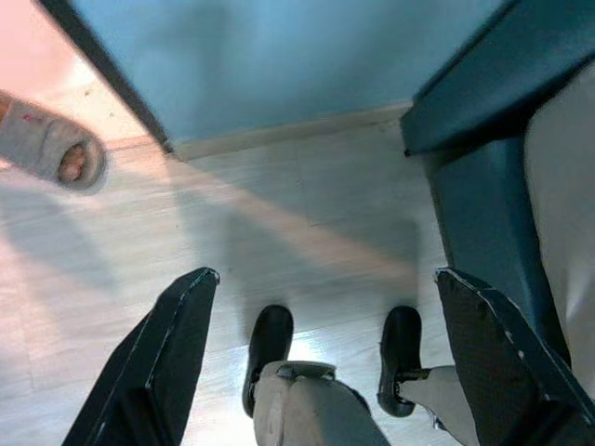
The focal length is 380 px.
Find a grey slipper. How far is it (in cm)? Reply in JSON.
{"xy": [51, 148], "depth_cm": 60.2}
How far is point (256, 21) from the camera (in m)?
0.337
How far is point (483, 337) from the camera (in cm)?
8.4
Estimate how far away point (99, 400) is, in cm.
6.5
